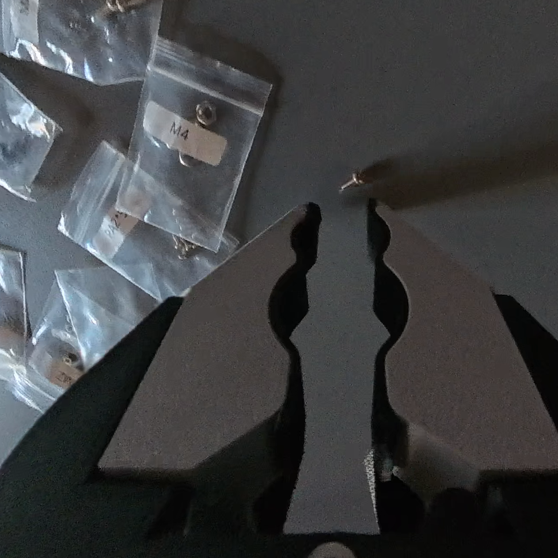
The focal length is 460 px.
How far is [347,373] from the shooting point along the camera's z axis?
0.578ft

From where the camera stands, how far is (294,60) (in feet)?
0.468

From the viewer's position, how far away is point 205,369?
83mm

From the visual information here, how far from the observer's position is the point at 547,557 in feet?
0.164

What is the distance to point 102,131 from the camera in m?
0.175

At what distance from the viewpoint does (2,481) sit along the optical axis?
7.1cm

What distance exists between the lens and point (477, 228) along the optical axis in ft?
0.462

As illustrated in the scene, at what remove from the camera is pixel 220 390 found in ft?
0.260

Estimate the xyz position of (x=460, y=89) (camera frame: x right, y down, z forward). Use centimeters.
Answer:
(5.5, -5.7, 12.9)

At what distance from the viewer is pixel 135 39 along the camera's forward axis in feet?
0.511
